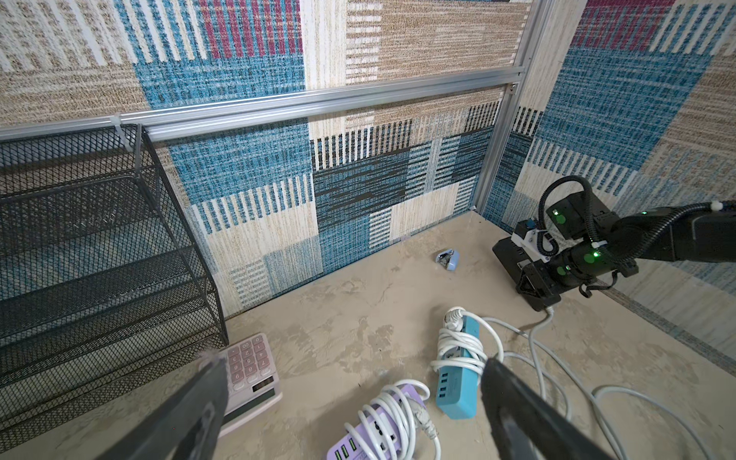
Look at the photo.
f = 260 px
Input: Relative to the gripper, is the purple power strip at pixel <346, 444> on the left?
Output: Yes.
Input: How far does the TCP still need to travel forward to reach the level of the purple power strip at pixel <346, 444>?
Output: Around 10.7 centimetres.
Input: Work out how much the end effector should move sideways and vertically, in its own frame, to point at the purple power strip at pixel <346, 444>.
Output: Left by 1.2 centimetres and down by 28.8 centimetres.
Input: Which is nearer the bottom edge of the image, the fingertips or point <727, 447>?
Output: Point <727, 447>.
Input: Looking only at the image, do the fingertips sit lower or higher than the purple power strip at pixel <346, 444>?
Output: Higher.
